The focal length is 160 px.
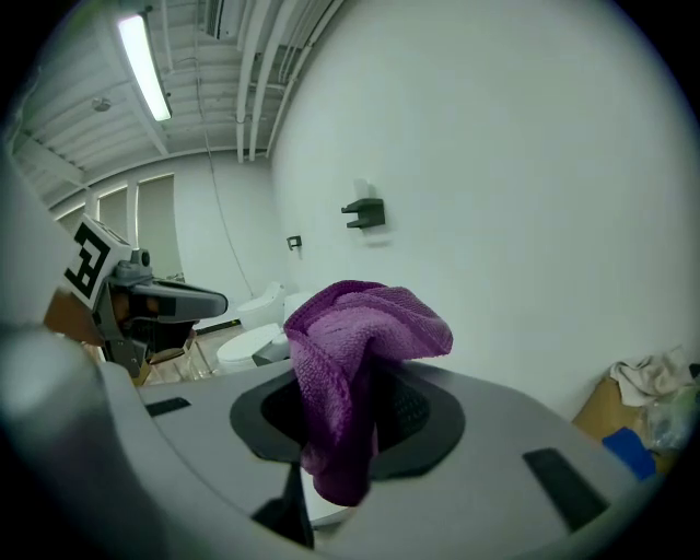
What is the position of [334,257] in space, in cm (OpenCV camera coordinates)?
(-11.4, -12.3, 103.3)

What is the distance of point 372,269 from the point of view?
74.9cm

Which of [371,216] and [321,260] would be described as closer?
[371,216]

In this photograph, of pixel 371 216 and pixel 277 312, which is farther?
pixel 277 312

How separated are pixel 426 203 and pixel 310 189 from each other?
95.9 centimetres

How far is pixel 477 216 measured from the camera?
0.343 metres

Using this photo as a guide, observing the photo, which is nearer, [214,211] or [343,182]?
[343,182]

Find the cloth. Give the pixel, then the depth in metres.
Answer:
(360, 327), 0.084 metres

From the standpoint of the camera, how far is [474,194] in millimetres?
333

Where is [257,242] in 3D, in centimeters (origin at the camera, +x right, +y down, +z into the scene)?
(-145.4, -53.7, 232.0)

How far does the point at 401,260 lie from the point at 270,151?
267.7cm

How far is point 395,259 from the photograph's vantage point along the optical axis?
61.8cm

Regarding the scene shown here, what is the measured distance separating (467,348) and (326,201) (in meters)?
1.004

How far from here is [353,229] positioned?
0.794 m

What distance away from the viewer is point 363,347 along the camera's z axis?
8.3 cm

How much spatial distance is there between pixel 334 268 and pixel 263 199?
2103 mm

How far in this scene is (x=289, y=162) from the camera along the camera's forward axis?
1419 mm

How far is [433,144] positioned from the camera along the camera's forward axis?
37.0 centimetres
